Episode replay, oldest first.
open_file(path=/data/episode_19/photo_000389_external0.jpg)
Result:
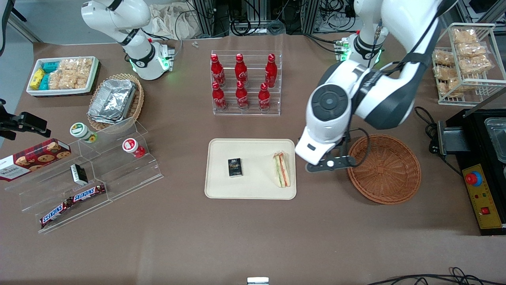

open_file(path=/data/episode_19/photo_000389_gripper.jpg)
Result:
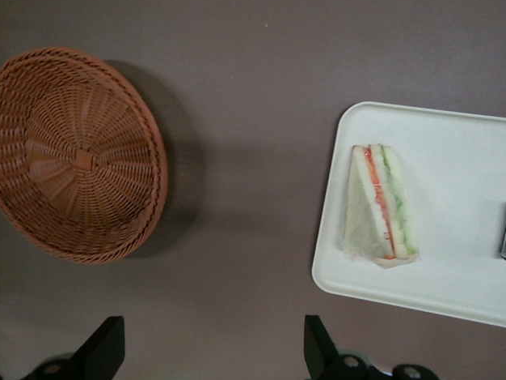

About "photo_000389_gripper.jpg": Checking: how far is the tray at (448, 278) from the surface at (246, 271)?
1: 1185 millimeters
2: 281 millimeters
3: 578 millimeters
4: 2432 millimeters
2
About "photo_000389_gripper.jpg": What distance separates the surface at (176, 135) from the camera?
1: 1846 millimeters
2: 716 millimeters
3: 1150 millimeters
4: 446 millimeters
4
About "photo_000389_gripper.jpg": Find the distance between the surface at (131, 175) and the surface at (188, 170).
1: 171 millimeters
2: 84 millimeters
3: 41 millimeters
2
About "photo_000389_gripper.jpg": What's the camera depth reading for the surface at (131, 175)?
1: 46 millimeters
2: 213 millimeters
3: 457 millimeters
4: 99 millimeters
3
